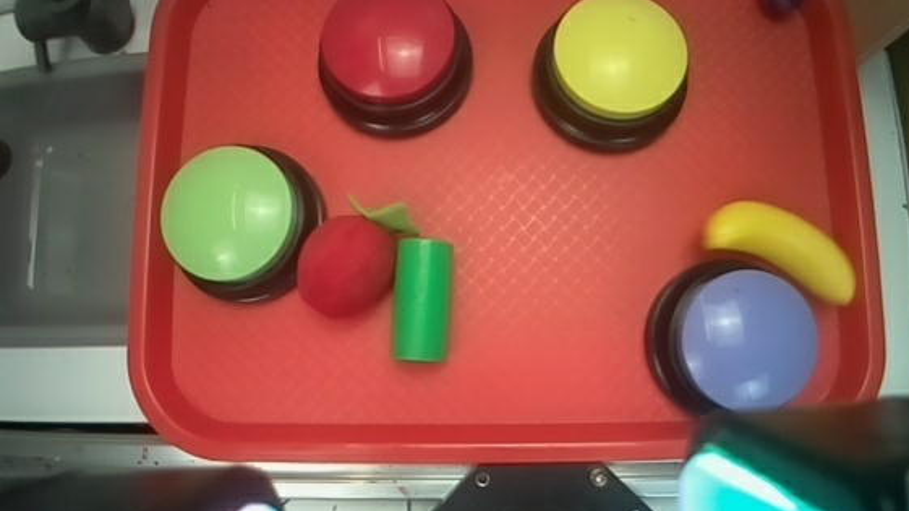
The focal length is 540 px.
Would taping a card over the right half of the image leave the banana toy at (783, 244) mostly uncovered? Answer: no
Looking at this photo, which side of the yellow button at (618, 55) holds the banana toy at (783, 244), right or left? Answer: right
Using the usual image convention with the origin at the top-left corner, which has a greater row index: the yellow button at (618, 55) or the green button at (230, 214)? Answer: the green button
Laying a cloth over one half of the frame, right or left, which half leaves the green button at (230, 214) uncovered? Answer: right
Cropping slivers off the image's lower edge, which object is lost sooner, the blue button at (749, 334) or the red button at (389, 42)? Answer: the blue button
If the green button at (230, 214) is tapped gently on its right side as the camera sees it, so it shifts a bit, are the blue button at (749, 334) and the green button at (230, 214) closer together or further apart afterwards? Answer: further apart
